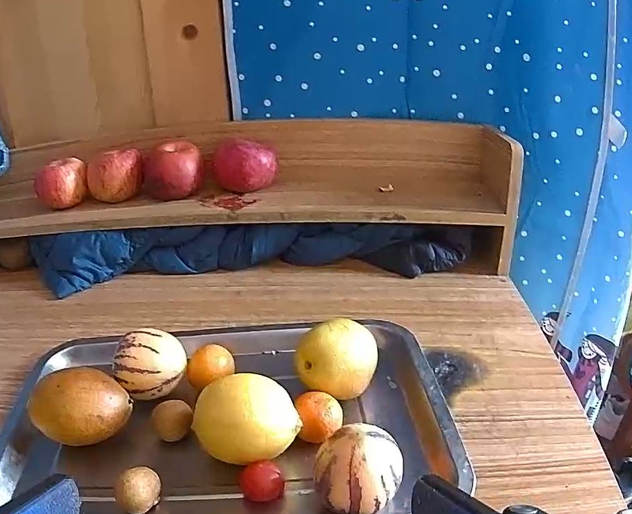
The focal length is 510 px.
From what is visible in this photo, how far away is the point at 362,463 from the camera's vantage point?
243mm

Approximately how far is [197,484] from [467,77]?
1.636ft

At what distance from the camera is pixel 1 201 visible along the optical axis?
592 millimetres

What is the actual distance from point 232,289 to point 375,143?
23.2 centimetres

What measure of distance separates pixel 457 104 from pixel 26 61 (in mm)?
523

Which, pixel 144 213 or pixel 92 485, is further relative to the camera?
pixel 144 213

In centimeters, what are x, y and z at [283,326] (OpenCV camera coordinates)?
(-2.6, 5.6, 41.1)

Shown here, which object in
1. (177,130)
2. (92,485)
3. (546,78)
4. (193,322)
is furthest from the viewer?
(177,130)

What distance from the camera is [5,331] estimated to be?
17.19 inches

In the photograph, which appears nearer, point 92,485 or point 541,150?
point 92,485

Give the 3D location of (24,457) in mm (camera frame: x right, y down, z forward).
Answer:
(-195, 130, 289)

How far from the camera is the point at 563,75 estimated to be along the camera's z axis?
49.6 cm

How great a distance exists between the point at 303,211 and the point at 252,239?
0.062m

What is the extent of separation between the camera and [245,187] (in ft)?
1.777

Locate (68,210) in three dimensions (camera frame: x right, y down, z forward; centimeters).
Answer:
(-27.6, -6.1, 53.8)

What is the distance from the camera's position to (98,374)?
30.7 cm

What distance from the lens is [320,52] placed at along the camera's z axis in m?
0.539

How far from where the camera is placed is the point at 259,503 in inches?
10.58

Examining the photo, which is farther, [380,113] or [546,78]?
[380,113]

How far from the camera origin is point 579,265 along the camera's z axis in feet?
1.911

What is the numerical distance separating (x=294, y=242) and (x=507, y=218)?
22.0 centimetres

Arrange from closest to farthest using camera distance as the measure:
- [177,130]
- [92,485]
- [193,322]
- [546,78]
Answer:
[92,485] < [193,322] < [546,78] < [177,130]

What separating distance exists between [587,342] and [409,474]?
0.440 m
